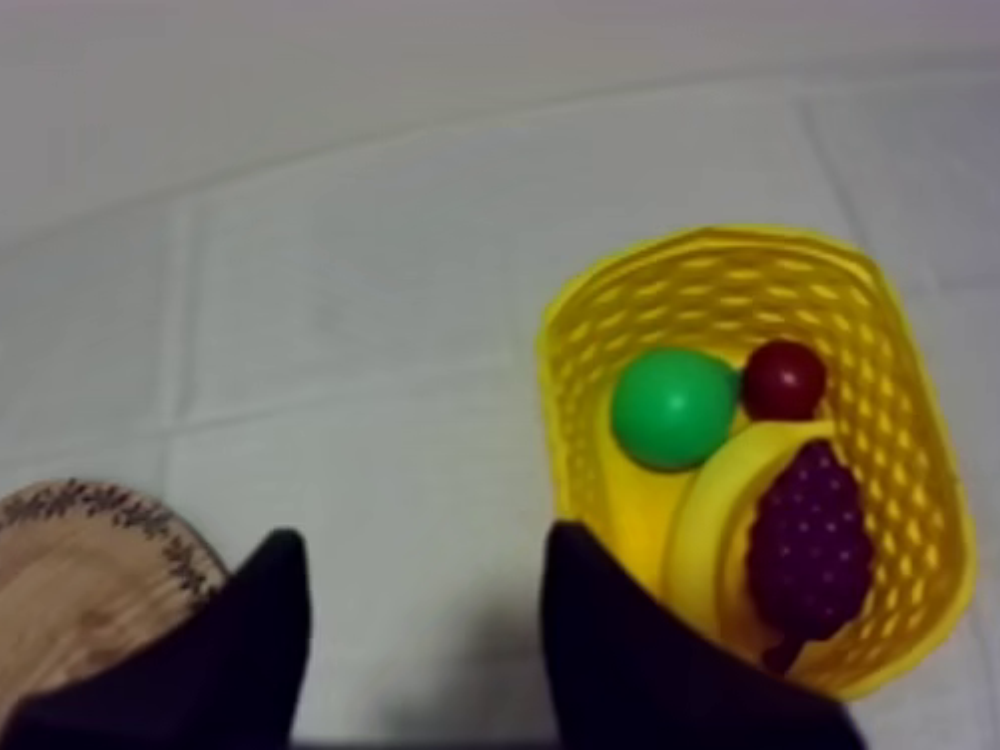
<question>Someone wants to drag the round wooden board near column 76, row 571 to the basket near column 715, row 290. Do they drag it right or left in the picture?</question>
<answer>right</answer>
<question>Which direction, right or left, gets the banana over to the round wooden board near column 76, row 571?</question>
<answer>left</answer>
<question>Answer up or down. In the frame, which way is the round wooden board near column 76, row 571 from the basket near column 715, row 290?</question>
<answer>down</answer>
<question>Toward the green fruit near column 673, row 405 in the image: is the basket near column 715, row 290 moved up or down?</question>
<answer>down</answer>
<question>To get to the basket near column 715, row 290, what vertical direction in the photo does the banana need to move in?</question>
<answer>up</answer>
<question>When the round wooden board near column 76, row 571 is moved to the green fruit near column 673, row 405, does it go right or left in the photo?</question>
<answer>right</answer>
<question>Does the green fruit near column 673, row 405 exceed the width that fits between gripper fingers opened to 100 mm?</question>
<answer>No.</answer>
